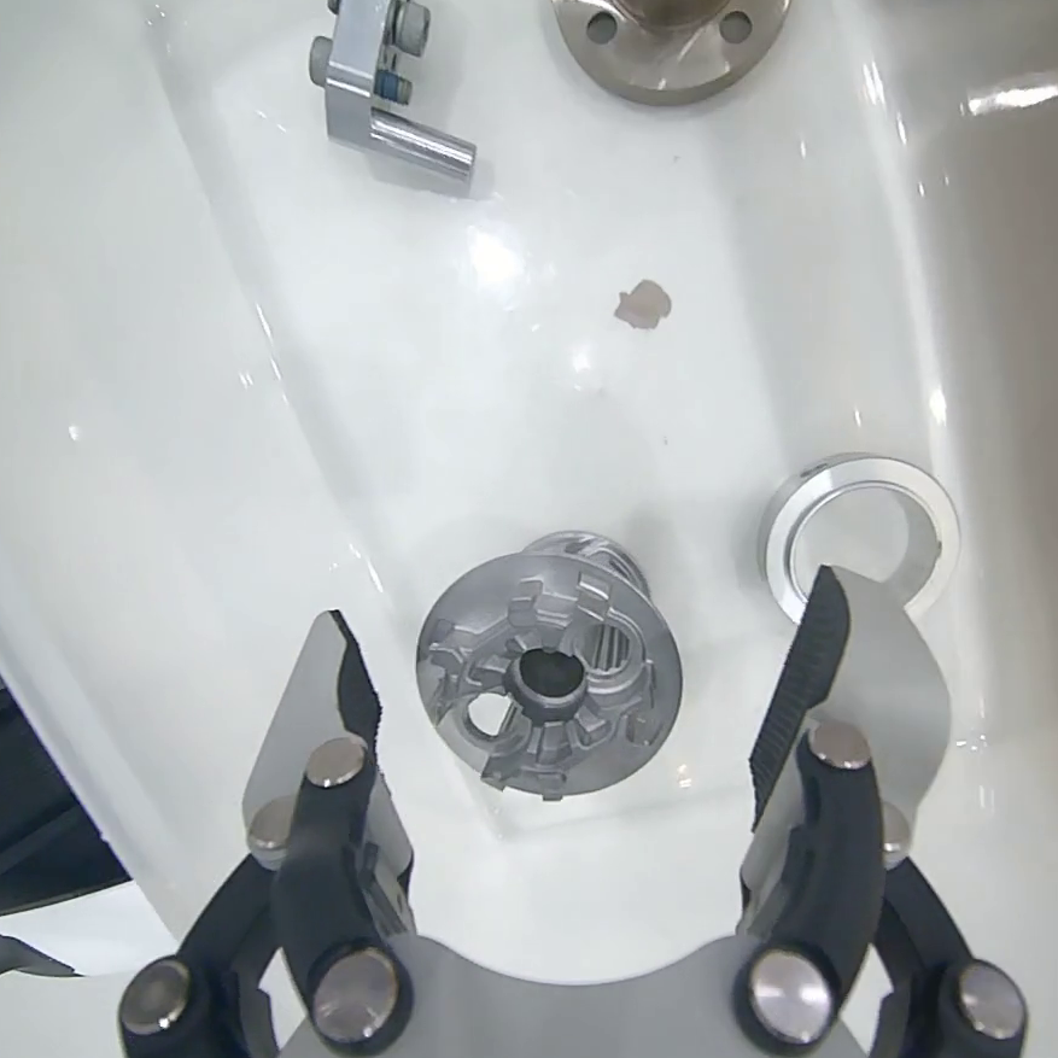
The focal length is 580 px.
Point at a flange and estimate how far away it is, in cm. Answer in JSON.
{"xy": [671, 7], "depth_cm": 11.9}
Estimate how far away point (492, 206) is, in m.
0.148
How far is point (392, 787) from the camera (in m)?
0.211
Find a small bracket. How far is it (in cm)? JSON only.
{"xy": [380, 56], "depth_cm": 12.3}
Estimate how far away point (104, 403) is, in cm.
17.5
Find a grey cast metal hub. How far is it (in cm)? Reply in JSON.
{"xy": [549, 693], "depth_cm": 13.1}
